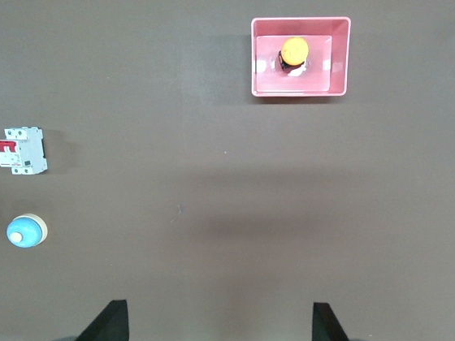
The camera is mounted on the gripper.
Input: How wide do my fingers need to spread to hold the orange-yellow button in mm? Answer in a sentence.
Output: I'd say 38 millimetres.
Input: Straight-line distance, the orange-yellow button at (x=295, y=48) to the pink tray at (x=322, y=76) in mm? Tell me briefly.
Output: approx 102 millimetres
Input: Which is closer: the pink tray, the orange-yellow button? Tell me briefly.
Output: Closer: the orange-yellow button
